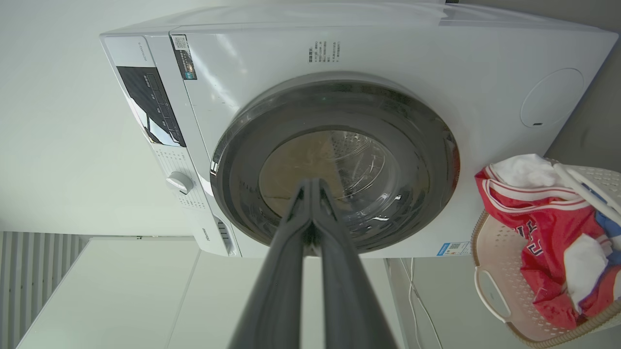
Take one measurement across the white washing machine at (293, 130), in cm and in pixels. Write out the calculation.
True span ≈ 79.9 cm
Edges: (143, 130), (559, 130)
Apparent span = 559 - 143 = 416 px
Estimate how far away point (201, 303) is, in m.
1.278
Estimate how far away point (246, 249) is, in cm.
67.6
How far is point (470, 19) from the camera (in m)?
0.351
